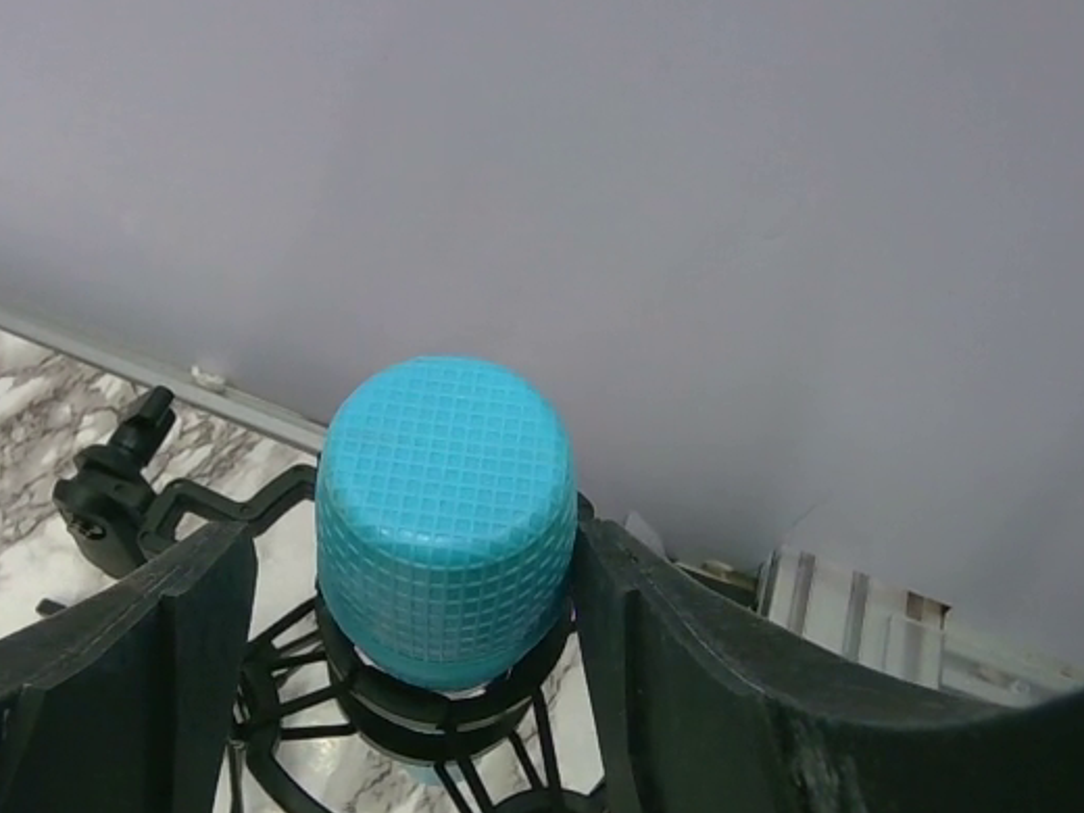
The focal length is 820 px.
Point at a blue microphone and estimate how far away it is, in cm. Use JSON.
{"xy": [447, 499], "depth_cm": 12.5}
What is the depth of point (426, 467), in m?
0.128
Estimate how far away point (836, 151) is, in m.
0.259
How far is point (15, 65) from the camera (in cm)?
36.3
